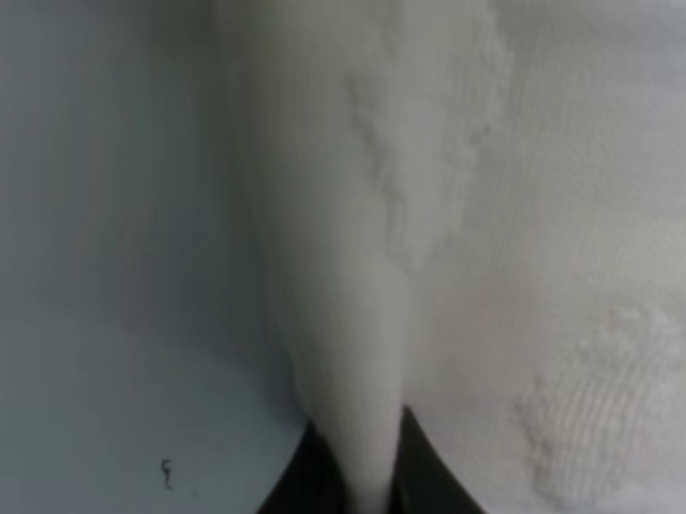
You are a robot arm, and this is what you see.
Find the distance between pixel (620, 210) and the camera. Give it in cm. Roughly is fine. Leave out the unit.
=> 11
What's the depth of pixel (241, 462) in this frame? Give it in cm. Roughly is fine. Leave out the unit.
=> 12
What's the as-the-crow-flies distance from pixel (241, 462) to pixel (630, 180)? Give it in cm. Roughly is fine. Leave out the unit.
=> 8
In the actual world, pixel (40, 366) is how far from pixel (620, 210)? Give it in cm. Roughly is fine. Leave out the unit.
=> 10
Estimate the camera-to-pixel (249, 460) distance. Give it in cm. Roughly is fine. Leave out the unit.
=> 12
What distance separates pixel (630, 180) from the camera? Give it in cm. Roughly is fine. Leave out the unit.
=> 10
